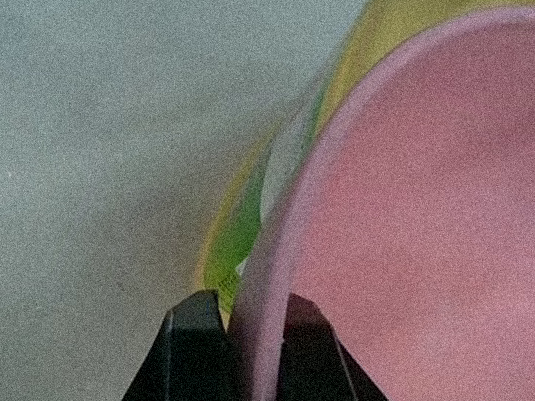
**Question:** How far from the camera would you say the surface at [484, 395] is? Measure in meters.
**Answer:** 0.140

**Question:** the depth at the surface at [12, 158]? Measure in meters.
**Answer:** 0.275

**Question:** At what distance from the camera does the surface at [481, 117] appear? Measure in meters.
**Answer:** 0.117

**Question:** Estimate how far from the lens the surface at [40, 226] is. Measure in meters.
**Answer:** 0.267

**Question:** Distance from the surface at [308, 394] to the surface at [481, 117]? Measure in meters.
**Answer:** 0.074

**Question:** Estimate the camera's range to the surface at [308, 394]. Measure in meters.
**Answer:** 0.065

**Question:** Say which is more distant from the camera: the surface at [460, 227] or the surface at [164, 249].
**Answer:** surface at [164, 249]

